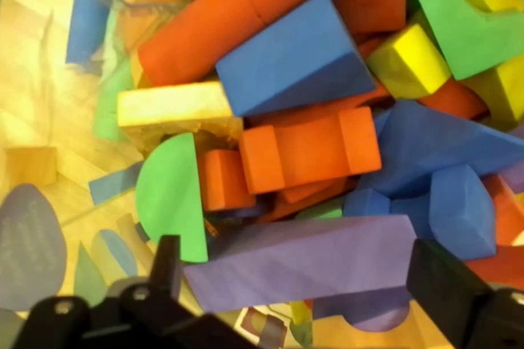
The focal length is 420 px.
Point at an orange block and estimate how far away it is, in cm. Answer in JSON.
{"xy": [512, 218], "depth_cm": 23.3}
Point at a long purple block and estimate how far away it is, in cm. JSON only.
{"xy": [291, 261], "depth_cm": 26.1}
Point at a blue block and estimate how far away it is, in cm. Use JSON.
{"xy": [296, 66], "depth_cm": 22.6}
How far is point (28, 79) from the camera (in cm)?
42.3
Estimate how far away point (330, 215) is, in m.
0.278
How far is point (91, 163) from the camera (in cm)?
41.9
